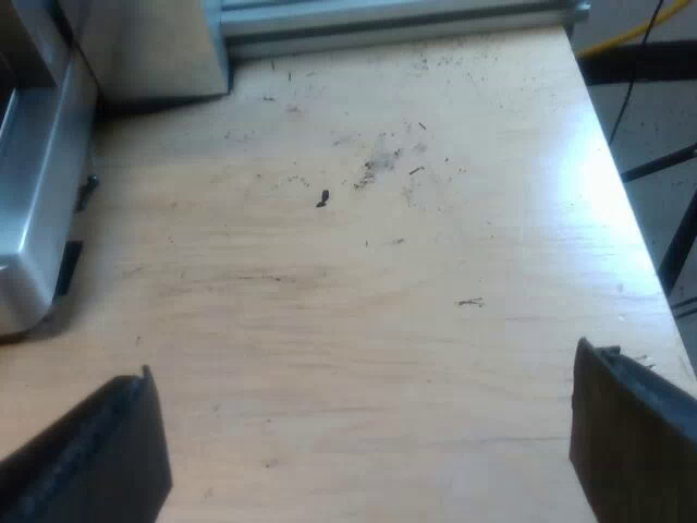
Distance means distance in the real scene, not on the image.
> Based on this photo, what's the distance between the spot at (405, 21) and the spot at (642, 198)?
44.7 inches
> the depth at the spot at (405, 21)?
17.5 inches
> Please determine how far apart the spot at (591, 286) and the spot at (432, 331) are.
3.3 inches
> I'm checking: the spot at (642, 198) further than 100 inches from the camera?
No
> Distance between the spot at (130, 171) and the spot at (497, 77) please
9.4 inches
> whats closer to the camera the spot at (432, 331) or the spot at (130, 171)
The spot at (432, 331)
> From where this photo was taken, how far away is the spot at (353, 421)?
11.8 inches
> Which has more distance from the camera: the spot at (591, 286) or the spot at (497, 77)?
The spot at (497, 77)
